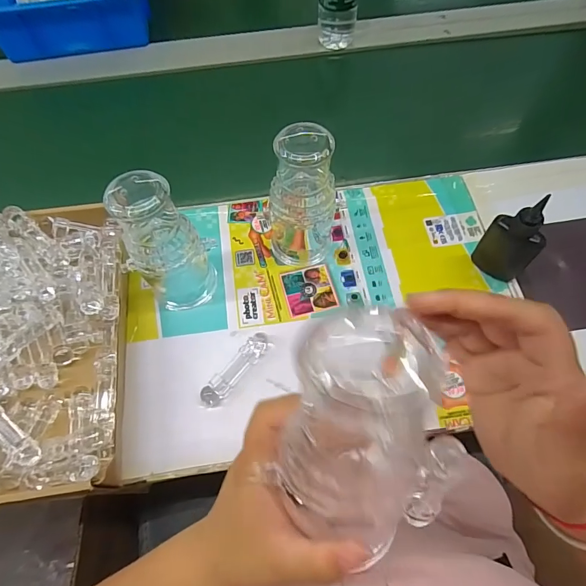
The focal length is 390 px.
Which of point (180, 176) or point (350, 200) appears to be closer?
point (350, 200)

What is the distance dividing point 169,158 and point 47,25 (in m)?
0.287

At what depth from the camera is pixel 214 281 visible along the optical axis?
0.494 meters

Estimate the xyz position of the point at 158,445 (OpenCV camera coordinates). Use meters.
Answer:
(-0.142, 0.161, 0.415)

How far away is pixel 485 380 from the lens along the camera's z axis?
0.235 meters

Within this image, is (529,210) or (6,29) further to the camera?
(6,29)

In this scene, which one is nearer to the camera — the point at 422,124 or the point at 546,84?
the point at 546,84

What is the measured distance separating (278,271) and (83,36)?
1.812 ft

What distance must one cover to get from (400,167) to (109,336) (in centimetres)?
80.9

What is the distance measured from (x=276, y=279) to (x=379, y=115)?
24.55 inches

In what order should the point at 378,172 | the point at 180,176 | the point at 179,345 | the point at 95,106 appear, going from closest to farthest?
the point at 179,345, the point at 95,106, the point at 180,176, the point at 378,172

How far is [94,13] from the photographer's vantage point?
0.653m

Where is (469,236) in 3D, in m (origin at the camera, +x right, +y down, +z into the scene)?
(0.231, -0.074, 0.514)

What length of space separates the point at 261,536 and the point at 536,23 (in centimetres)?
93.1

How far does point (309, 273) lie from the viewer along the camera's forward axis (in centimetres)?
49.6

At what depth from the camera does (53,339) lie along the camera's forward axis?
1.462ft

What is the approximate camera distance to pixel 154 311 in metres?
0.475

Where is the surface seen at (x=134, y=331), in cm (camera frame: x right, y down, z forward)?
(-18.6, 4.6, 46.3)

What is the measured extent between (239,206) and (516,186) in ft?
1.263

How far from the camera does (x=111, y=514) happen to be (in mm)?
498

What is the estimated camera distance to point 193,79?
2.585 feet

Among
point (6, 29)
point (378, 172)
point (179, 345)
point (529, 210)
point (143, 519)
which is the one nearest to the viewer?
point (529, 210)

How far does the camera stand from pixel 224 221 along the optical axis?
1.731 ft
